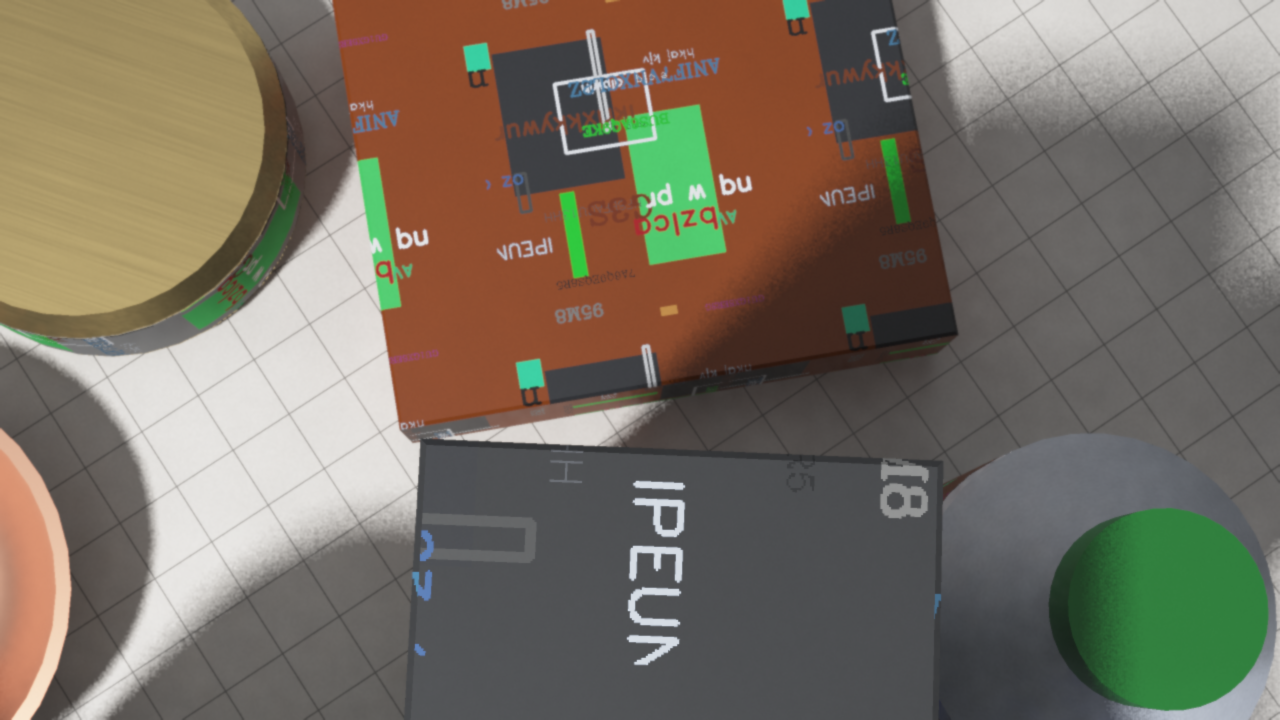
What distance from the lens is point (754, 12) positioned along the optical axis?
0.421 metres

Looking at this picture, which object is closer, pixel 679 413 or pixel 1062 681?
pixel 1062 681

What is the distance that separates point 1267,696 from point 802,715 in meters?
0.251

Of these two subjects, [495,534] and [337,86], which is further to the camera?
[337,86]

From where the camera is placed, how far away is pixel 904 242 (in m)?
0.415

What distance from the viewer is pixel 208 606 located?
43.0cm

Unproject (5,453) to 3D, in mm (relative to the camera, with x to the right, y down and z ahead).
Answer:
(-131, 19, 406)

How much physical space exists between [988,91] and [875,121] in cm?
4.5

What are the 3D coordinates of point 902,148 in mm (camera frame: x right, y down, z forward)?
(56, -45, 418)

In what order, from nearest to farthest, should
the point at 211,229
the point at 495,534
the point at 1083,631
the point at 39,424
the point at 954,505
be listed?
the point at 495,534 → the point at 1083,631 → the point at 954,505 → the point at 211,229 → the point at 39,424

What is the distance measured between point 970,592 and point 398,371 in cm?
14.0

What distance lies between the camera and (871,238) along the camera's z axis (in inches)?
16.33

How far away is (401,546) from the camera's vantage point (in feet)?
1.420

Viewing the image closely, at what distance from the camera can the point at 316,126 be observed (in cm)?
44.6

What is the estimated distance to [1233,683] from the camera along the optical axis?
29.1 cm

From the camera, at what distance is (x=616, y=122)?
417mm

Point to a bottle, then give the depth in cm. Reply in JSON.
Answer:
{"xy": [1100, 589], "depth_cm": 29.2}

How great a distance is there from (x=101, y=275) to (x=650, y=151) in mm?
117
